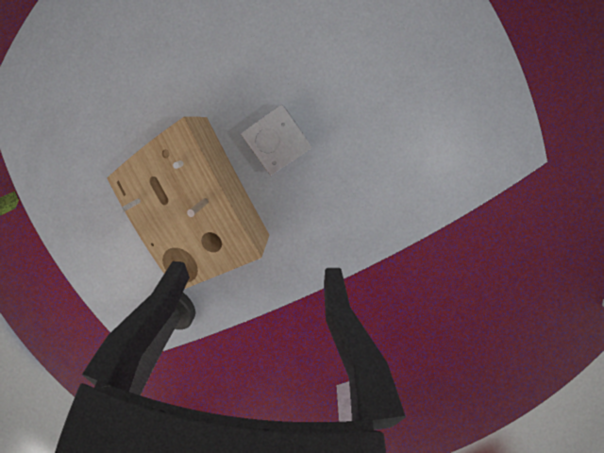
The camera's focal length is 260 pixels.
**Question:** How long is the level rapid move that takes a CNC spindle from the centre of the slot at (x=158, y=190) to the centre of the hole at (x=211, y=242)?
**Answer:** approx. 9 cm

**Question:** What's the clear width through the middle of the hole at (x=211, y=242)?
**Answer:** approx. 3 cm

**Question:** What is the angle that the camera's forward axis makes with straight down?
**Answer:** approx. 22°

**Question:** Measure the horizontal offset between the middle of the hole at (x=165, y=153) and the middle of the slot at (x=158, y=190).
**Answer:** approx. 4 cm

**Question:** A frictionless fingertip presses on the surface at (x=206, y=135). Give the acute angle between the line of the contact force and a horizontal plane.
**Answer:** approx. 0°

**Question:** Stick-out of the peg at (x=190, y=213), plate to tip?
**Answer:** approx. 4 cm

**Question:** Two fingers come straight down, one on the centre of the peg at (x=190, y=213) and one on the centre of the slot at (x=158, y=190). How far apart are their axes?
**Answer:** approx. 6 cm

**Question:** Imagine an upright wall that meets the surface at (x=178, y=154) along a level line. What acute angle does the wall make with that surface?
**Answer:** approx. 90°

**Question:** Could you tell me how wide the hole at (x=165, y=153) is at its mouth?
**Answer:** approx. 1 cm

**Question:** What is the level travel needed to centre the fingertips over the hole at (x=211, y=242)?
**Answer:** approx. 10 cm

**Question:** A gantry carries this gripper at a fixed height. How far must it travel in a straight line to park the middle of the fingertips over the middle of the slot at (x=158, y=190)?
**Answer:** approx. 14 cm

